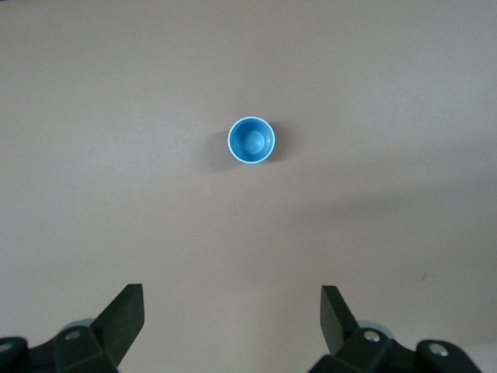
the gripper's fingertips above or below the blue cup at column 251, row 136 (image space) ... below
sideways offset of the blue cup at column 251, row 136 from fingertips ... 1 centimeter right
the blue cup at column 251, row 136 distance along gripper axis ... 42 centimeters
